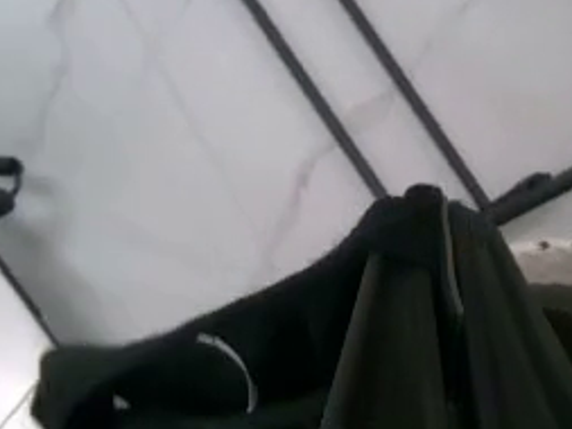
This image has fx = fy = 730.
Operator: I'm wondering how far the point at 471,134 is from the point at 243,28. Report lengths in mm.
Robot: 389 mm
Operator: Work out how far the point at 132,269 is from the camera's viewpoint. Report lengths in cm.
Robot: 95.7 cm
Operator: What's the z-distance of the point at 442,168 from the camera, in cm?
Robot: 111.6 cm
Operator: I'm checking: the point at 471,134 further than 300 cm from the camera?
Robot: no
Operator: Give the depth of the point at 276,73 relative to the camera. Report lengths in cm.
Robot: 108.9 cm
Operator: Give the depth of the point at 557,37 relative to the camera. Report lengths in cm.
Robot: 125.4 cm
